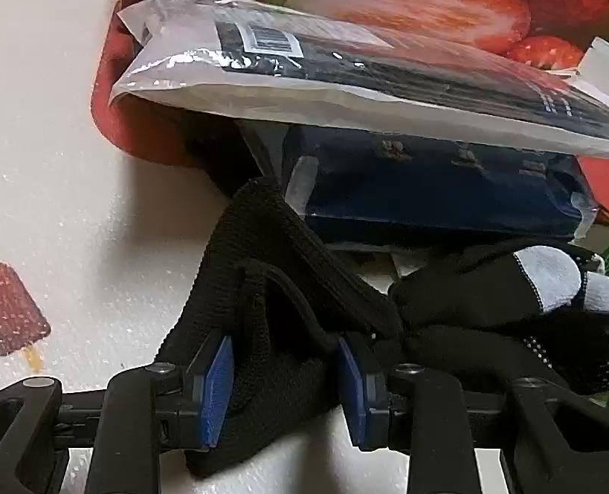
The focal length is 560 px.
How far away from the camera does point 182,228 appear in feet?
0.701

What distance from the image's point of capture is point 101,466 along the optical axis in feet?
0.232

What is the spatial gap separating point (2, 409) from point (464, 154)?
168mm

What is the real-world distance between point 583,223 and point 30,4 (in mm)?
321

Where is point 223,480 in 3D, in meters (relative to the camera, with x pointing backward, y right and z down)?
(-0.153, -0.023, 0.069)

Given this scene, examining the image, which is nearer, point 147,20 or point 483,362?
point 483,362

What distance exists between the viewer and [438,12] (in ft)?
0.997

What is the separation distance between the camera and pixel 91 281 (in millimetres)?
184

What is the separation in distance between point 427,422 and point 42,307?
0.137 meters

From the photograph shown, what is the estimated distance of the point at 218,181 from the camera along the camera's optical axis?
0.231m

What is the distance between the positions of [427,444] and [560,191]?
16.5cm

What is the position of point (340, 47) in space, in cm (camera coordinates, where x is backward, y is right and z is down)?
(-17.7, 1.2, -6.6)

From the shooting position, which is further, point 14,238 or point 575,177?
point 575,177

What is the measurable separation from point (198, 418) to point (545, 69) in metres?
0.345

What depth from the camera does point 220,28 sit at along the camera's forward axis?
6.28 inches

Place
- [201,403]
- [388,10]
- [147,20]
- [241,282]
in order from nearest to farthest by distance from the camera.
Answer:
1. [201,403]
2. [241,282]
3. [147,20]
4. [388,10]

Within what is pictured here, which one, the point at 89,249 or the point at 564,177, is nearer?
the point at 89,249

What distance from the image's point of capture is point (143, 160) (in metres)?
0.230

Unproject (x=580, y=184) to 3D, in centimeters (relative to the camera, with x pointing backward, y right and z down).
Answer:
(-21.6, 11.8, -2.5)

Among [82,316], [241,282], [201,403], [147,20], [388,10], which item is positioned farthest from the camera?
[388,10]

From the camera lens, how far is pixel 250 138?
0.662ft

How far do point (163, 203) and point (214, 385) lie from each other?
4.66 inches

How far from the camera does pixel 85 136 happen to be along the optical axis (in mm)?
227
